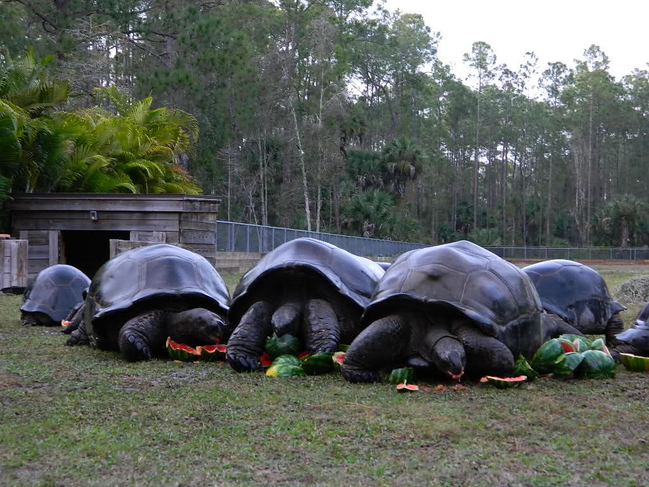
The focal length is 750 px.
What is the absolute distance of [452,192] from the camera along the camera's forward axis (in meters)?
69.2

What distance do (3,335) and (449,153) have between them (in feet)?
219

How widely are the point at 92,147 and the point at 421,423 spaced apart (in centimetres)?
1586

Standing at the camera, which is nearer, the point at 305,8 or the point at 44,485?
the point at 44,485

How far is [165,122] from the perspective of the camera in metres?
21.1

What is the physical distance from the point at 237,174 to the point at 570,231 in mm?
35197

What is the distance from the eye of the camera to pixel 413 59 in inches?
2477

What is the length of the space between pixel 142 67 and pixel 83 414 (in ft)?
112

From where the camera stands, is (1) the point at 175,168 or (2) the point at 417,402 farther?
(1) the point at 175,168

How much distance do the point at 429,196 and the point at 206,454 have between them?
64857 millimetres

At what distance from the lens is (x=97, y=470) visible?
9.04ft

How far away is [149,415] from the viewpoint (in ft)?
11.9

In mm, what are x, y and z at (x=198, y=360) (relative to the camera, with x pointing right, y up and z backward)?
(-928, -863, -5531)

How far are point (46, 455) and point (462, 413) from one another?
1.91 metres

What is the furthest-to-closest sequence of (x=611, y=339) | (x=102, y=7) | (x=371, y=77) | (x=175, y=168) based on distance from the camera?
1. (x=371, y=77)
2. (x=102, y=7)
3. (x=175, y=168)
4. (x=611, y=339)

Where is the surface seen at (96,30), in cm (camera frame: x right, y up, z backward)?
(-811, 757, -2661)

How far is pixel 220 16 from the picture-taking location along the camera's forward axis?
3553 centimetres

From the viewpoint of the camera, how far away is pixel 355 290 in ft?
17.6

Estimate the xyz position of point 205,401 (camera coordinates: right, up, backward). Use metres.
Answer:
(-0.63, -0.84, -3.97)

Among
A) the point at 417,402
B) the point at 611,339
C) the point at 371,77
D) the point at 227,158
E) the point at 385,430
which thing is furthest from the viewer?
the point at 371,77

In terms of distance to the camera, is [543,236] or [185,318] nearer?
[185,318]

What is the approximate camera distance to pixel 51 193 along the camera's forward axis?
14.8 meters

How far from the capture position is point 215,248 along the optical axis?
15.8 meters
